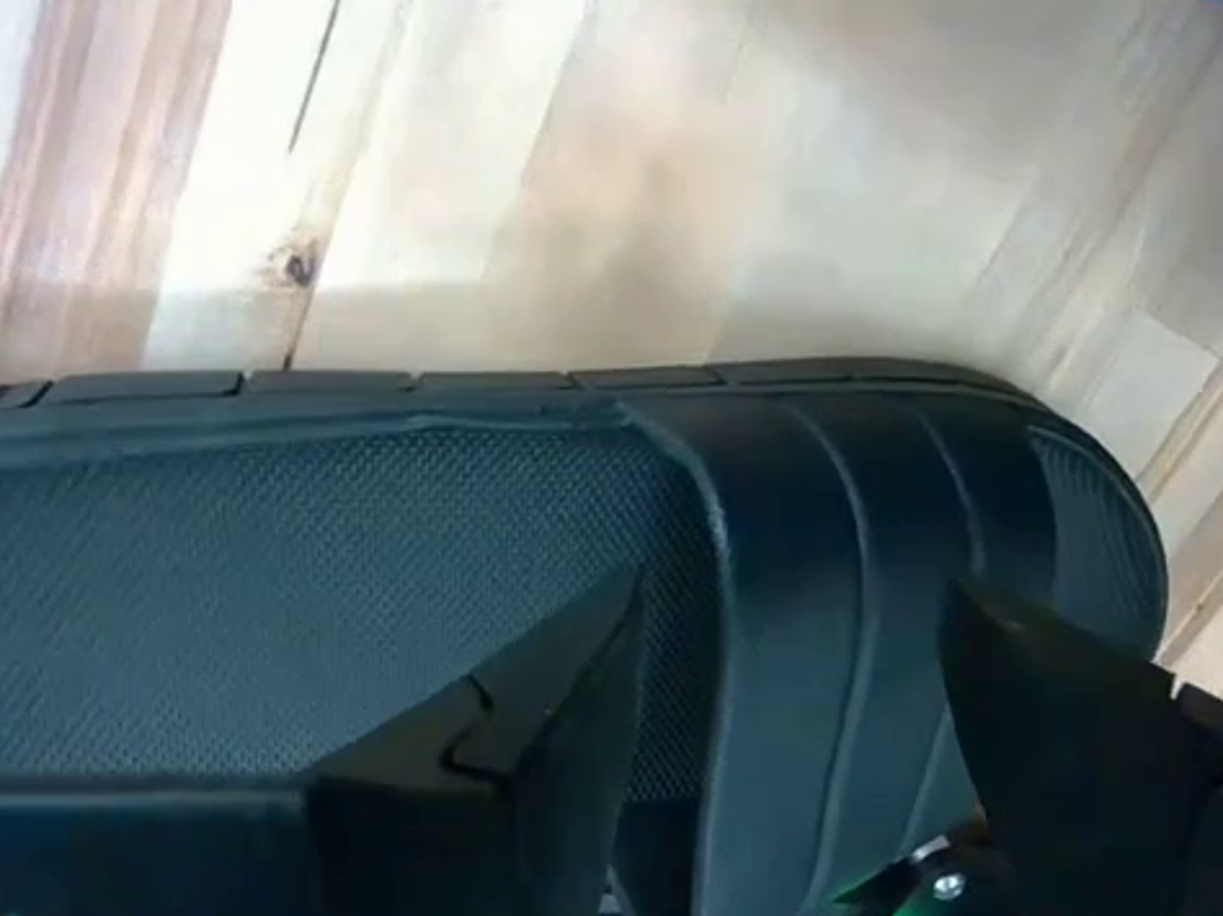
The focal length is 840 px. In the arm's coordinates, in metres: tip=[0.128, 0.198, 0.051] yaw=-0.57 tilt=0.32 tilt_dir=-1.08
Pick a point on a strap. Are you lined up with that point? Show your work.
Strap: pixel (834, 558)
Going straight down, the gripper lands at: (793, 587)
Gap right in the image ~ 0.007 m
Gap up in the image ~ 0.000 m
Image right, in the arm's axes = (cos(yaw), sin(yaw)) = (cos(-0.57), sin(-0.57)) = (0.842, -0.540)
Image up, in the arm's axes = (-sin(yaw), cos(yaw)) = (0.540, 0.842)
Move = gap right * image right + gap up * image up = 0.007 * (0.842, -0.540) + 0.000 * (0.540, 0.842) = (0.006, -0.004) m
New position = tip + move = (0.128, 0.198) + (0.006, -0.004) = (0.134, 0.194) m
Length of the move = sqrt(0.006**2 + (-0.004)**2) = 0.007 m
Lined up (within 0.02 m)? 0.007 < 0.02, so yes
